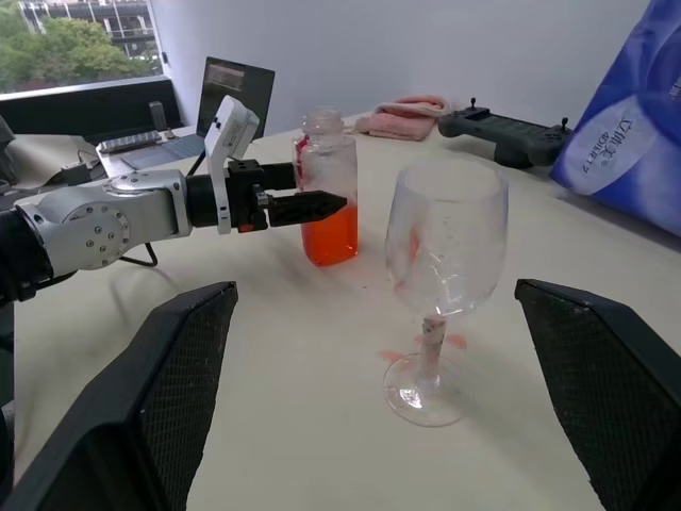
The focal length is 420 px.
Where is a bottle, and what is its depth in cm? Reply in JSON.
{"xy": [325, 159], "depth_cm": 39.9}
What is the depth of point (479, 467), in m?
0.275
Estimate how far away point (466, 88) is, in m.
0.833
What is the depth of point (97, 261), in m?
0.354
